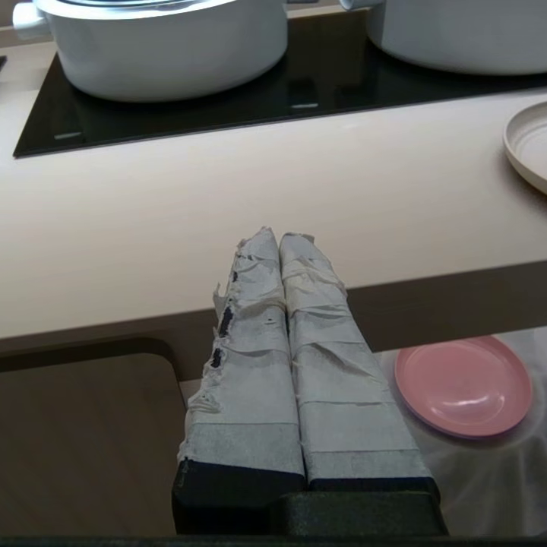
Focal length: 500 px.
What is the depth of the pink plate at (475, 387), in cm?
74.8
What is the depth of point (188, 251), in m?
0.41
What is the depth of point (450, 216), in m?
0.41
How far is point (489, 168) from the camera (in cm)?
45.6
